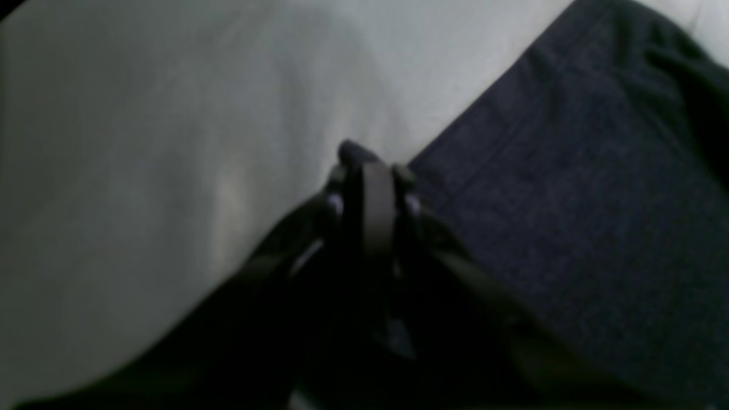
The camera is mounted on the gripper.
In this image, the depth of the surface at <490, 176> is roughly 7.9 inches.
Of the surface at <623, 51> and the surface at <146, 212>, the one sitting further away is the surface at <623, 51>.
The z-distance from the camera to the surface at <135, 29> is 7.9 inches.
